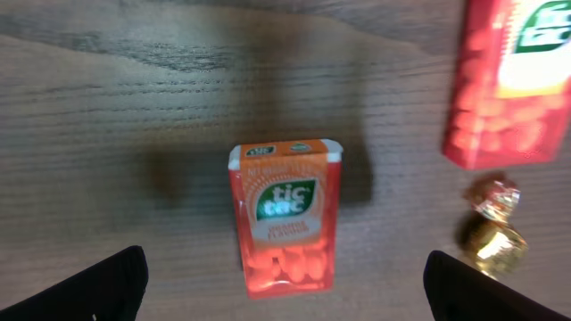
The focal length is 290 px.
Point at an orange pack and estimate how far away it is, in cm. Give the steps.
Location: (284, 172)
Edge pixels: (237, 222), (335, 214)
Span in pixels = sqrt((335 - 237)^2 + (222 - 214)^2) = 98 px
Actual span: about 3.6 cm
Distance = focal length * actual span / span in pixels = 290 * 3.6 / 98 = 10.7 cm
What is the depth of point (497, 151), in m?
0.105
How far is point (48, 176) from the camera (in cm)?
10.4
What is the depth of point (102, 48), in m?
0.091
